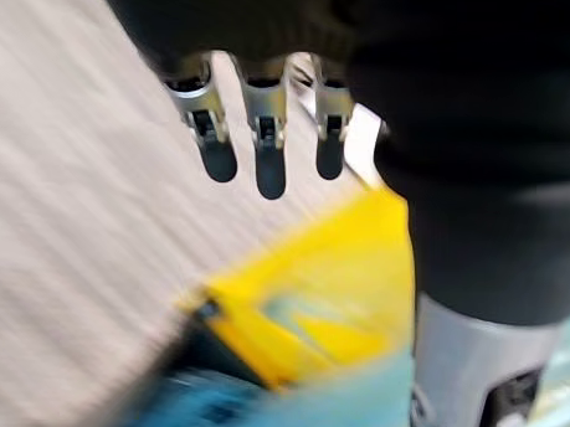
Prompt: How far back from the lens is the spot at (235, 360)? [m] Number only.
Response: 0.242

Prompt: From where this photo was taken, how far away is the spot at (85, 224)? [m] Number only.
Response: 0.747

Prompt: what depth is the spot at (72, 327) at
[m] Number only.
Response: 0.600

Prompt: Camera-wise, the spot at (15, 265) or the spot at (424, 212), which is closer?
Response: spot at (424, 212)

